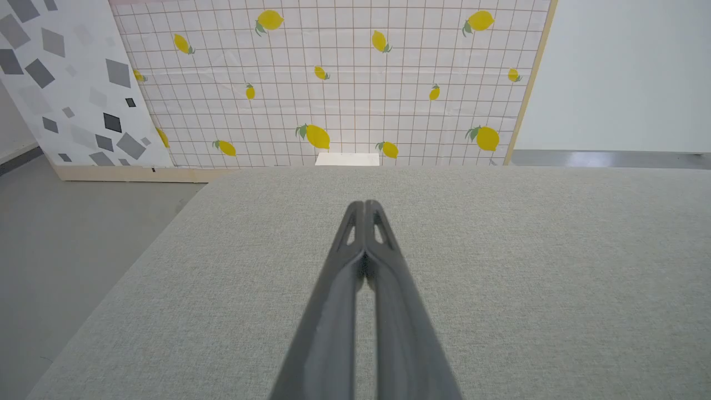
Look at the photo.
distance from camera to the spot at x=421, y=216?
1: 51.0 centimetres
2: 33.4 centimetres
2: 33.4 centimetres

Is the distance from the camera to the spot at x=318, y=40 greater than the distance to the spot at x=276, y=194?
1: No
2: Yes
2: Yes

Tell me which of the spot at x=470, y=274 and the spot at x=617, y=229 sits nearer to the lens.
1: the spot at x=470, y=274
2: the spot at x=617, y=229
1: the spot at x=470, y=274

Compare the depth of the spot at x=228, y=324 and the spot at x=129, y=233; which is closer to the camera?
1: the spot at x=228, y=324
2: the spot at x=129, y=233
1: the spot at x=228, y=324

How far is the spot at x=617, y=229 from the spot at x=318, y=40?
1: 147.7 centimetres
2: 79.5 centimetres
2: 79.5 centimetres

